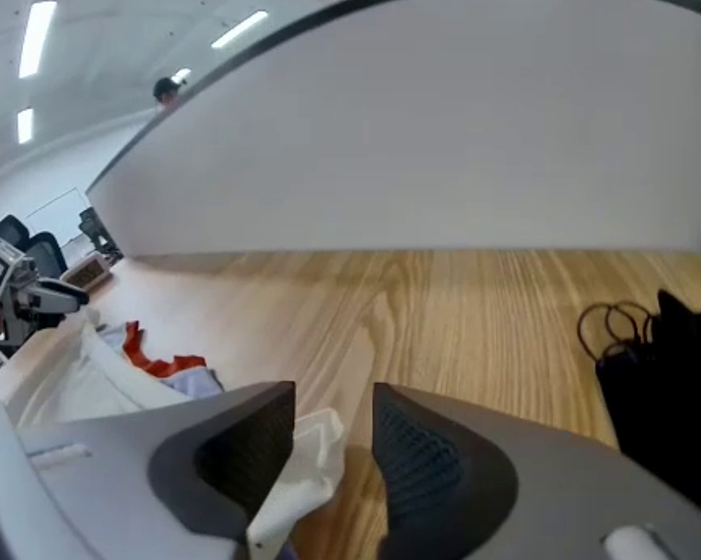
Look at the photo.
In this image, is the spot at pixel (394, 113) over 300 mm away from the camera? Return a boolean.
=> False
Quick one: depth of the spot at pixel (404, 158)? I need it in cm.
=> The camera is 21.7 cm from the spot at pixel (404, 158).
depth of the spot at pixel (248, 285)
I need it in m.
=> 0.300 m, roughly.
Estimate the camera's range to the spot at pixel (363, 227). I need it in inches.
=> Estimated at 11.1 in.
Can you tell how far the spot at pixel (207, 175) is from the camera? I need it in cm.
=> The camera is 30.6 cm from the spot at pixel (207, 175).
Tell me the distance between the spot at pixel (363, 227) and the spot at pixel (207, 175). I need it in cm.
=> Roughly 24.1 cm in a straight line.
